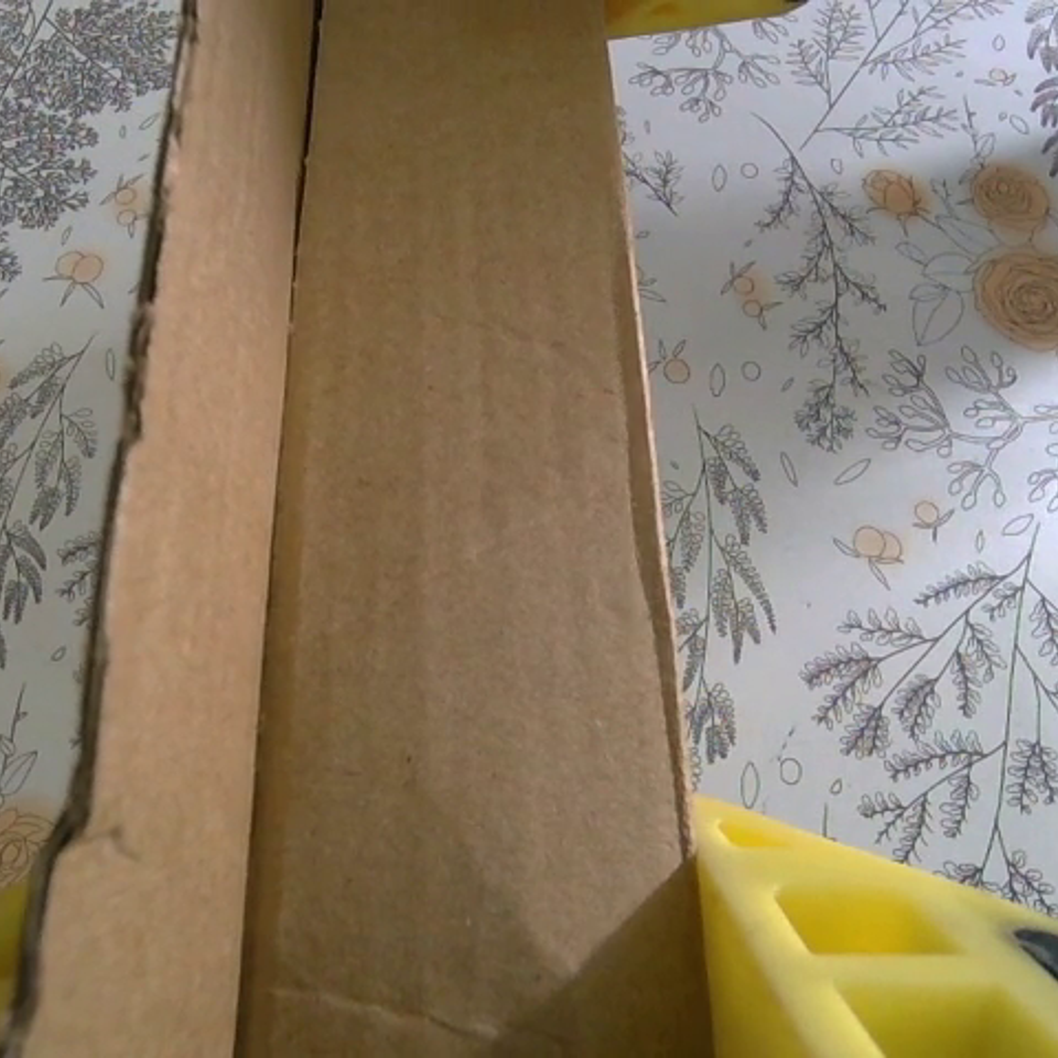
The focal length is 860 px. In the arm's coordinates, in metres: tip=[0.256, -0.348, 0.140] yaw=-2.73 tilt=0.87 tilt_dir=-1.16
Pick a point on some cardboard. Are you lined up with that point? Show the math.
Cardboard: at (472, 887)
Going straight down, the gripper lands at: (469, 844)
Error right in the image ≈ 0.000 m
Error up in the image ≈ -0.005 m
Image right, in the arm's axes = (cos(yaw), sin(yaw)) = (cos(-2.73), sin(-2.73)) = (-0.916, -0.400)
Image up, in the arm's axes = (-sin(yaw), cos(yaw)) = (0.400, -0.916)
Move = error right × image right + error up × image up = 0.000 × (-0.916, -0.400) + (-0.005) × (0.400, -0.916) = (-0.002, 0.005) m
Goal = tip + move = (0.256, -0.348) + (-0.002, 0.005) = (0.254, -0.343) m
Distance to move = √((-0.002)² + 0.005²) = 0.005 m
Lined up (within 0.02 m)? 0.005 < 0.02, so yes
